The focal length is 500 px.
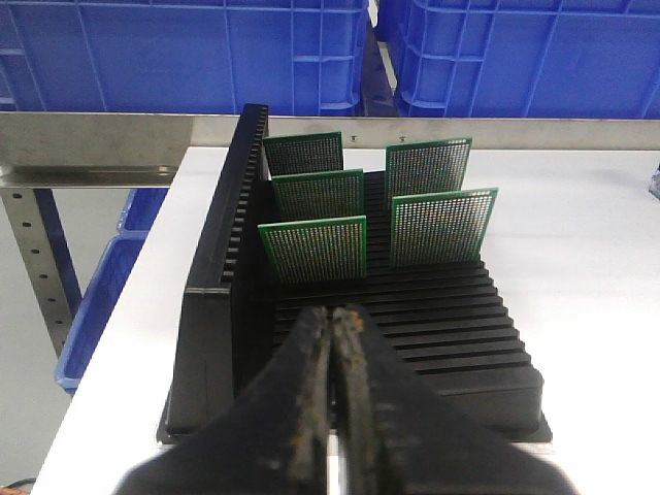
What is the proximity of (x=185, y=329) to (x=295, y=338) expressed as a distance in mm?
145

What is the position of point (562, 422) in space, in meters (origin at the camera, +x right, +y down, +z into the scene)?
(0.128, 0.110, 0.283)

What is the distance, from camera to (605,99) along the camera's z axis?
58.1 centimetres

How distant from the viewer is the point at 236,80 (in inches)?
21.33

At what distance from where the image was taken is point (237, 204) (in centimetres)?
28.8

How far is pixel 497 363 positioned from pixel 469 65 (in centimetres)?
37.1

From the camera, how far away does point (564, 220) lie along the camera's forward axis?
46.5 centimetres

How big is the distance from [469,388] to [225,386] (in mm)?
123

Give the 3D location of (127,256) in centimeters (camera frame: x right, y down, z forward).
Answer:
(-38.8, 6.0, 97.0)

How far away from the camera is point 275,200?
357mm

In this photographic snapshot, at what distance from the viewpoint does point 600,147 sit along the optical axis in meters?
0.61

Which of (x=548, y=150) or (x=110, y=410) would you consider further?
(x=548, y=150)

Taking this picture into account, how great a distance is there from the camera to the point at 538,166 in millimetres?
561

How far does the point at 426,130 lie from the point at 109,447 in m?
0.45

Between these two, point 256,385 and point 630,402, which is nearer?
point 256,385

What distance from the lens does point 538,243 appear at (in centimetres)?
43.2

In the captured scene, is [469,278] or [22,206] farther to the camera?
[22,206]
